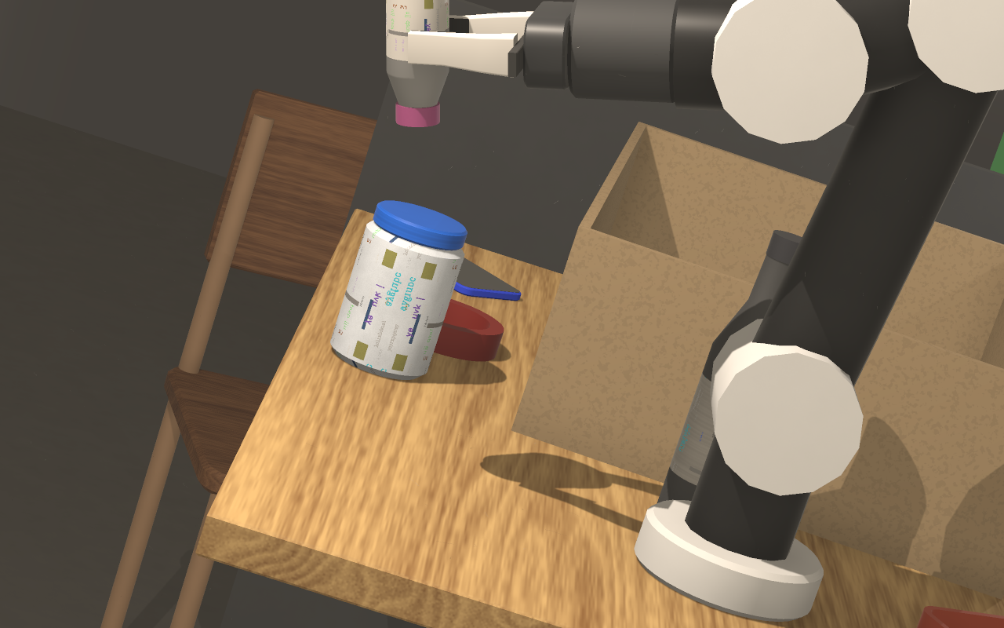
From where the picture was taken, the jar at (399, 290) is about 210 centimeters away.
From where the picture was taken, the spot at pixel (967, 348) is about 263 centimeters away.
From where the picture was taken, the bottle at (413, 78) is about 181 centimeters away.
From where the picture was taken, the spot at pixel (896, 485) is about 207 centimeters away.
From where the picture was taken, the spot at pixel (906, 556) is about 208 centimeters away.
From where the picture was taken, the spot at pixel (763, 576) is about 183 centimeters away.
